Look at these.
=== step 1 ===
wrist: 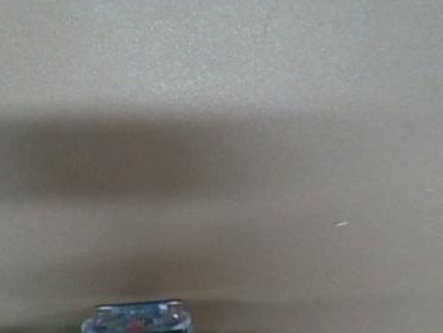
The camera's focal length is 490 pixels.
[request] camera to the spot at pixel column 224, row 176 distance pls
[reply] Approximately 0.172 meters
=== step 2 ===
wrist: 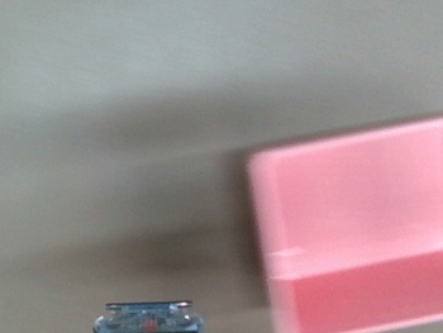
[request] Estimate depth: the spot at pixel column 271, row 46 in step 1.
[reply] Approximately 0.169 meters
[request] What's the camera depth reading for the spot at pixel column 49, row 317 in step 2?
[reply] Approximately 0.316 meters
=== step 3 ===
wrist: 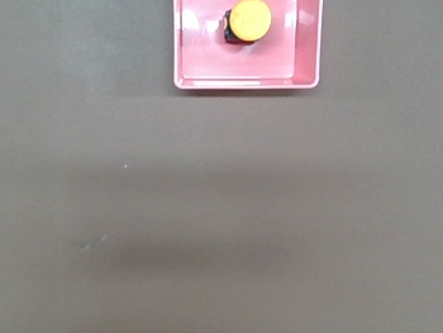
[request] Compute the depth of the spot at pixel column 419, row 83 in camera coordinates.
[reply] Approximately 0.590 meters
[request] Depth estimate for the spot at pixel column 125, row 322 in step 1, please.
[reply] Approximately 0.157 meters
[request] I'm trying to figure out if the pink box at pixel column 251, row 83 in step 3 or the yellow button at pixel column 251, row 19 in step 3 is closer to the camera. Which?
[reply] The yellow button
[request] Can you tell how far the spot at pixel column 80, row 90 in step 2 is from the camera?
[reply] Approximately 0.297 meters
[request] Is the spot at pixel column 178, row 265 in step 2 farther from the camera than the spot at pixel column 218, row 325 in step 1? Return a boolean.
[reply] True
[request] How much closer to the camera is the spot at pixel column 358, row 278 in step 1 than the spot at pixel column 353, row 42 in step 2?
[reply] 0.131 meters
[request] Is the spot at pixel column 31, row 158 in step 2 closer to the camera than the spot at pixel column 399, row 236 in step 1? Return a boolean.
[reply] False
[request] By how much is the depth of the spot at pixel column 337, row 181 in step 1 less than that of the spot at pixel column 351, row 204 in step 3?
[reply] 0.429 meters
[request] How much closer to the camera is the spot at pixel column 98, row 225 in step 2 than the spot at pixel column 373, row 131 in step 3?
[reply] 0.283 meters
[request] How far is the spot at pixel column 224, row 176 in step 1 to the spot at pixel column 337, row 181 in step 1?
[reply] Approximately 0.040 meters
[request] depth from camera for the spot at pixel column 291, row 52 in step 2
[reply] Approximately 0.310 meters
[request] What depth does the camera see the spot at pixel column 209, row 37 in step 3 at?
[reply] Approximately 0.555 meters
